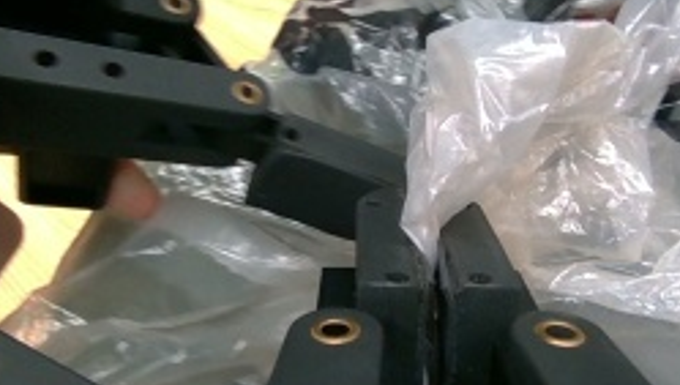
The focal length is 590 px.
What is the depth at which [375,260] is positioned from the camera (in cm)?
8.4

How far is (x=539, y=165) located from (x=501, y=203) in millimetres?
14

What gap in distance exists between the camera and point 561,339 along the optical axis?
0.069m

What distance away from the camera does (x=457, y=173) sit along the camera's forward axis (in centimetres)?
9.3

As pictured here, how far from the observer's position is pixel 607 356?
66 millimetres

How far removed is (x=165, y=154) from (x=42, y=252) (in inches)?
13.71

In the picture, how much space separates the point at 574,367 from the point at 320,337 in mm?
29

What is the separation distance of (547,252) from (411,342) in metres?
0.050

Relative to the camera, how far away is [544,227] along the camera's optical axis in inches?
4.56

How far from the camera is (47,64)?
84 millimetres

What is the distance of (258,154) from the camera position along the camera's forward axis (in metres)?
0.098

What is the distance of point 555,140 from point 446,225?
0.124ft

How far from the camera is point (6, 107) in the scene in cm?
8.4

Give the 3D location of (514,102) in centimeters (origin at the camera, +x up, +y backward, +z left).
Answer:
(1.5, -9.5, -2.8)

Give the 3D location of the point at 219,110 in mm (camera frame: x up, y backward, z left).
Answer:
(12, -89, 18)

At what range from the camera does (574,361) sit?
2.55 inches

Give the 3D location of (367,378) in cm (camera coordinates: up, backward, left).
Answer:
(-2.0, -6.3, -0.3)
